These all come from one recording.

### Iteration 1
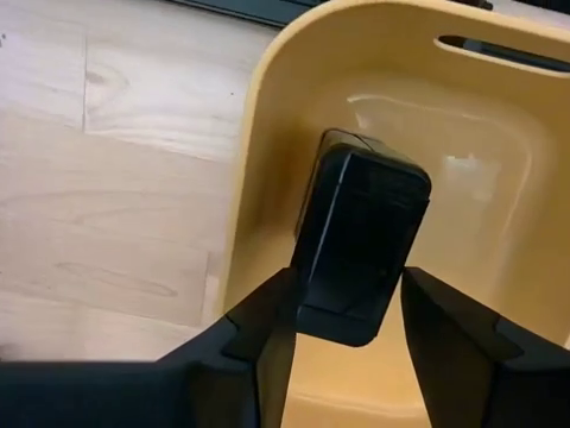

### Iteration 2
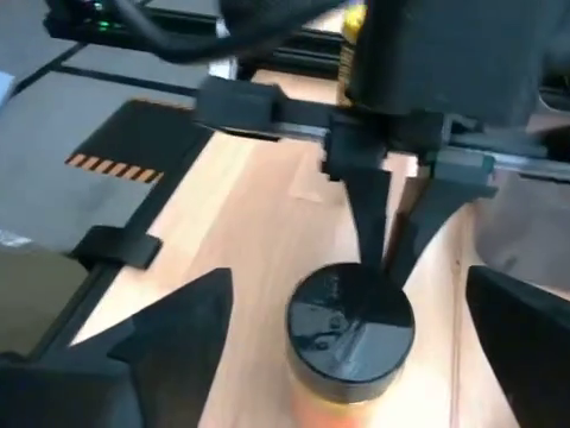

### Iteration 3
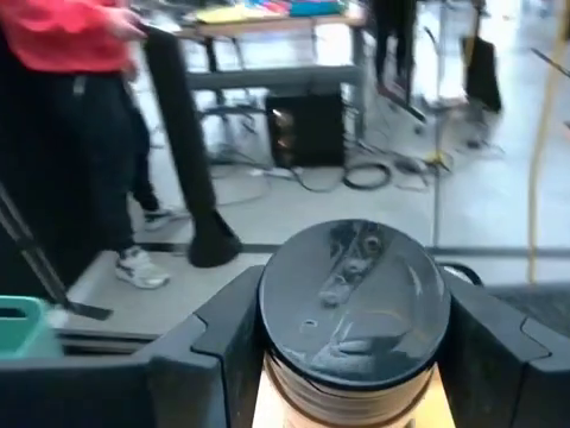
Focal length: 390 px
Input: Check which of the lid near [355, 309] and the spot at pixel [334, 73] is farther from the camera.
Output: the spot at pixel [334, 73]
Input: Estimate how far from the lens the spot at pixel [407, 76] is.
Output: 109.0 inches
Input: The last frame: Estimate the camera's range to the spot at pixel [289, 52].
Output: 112.9 inches
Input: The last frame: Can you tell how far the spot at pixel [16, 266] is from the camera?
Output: 59.0 inches
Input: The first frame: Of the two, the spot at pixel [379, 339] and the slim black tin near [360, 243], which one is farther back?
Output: the spot at pixel [379, 339]
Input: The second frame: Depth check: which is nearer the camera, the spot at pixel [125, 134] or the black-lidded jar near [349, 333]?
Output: the black-lidded jar near [349, 333]
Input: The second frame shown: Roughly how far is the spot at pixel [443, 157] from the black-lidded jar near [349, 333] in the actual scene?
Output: 3.2 inches
